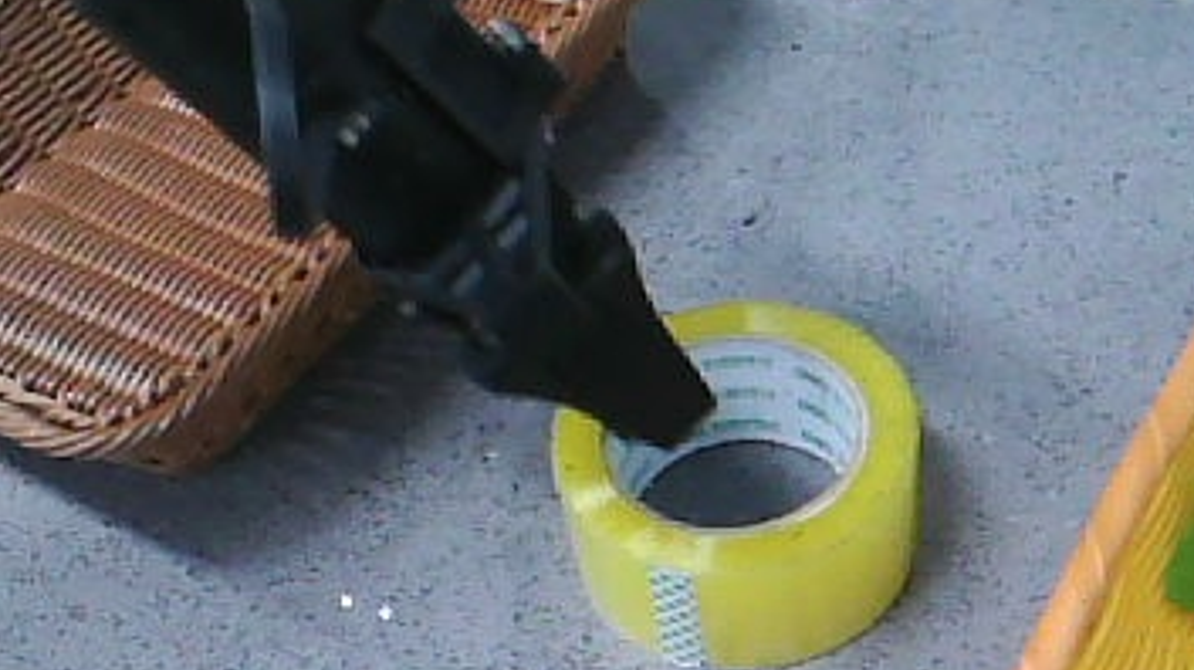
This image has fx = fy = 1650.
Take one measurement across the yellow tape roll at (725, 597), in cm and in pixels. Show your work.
Actual span ≈ 11.7 cm
Opposite edges: (735, 306), (735, 668)
Apparent span = 668 − 306 = 362 px
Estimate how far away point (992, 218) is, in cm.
60.8
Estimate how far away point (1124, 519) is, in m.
0.431
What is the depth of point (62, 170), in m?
0.674
